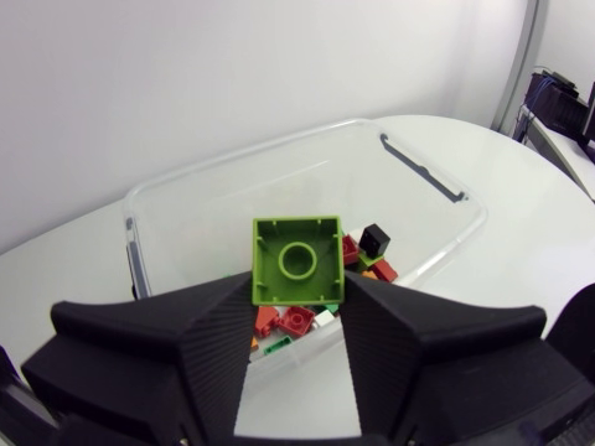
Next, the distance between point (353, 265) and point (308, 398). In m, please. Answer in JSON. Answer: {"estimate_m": 0.173}
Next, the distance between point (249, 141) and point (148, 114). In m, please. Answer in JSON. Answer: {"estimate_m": 0.221}
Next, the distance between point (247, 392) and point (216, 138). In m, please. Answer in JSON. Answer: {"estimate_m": 0.439}
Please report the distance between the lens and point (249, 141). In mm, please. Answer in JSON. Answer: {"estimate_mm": 559}
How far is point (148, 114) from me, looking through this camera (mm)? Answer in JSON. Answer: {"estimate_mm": 401}
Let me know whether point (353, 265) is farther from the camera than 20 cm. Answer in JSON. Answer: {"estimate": true}
